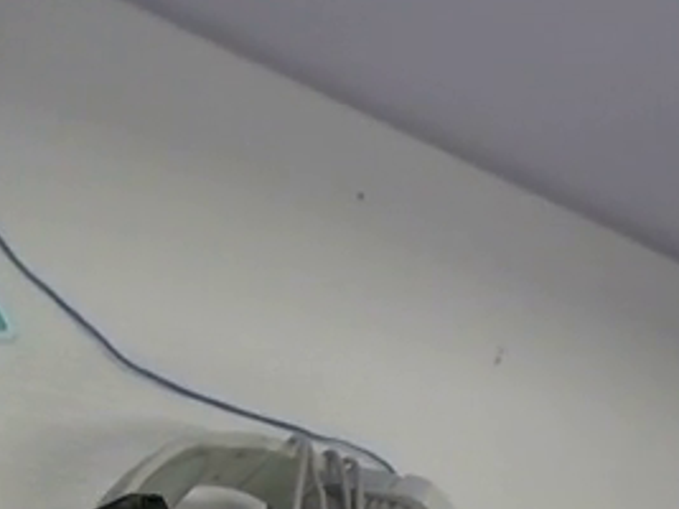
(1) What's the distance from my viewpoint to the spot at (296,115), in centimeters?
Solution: About 71.3 centimeters from the camera.
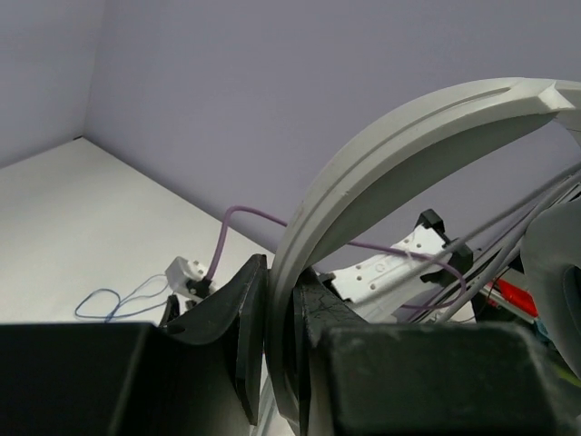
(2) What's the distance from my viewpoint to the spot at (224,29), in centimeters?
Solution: About 73.8 centimeters from the camera.
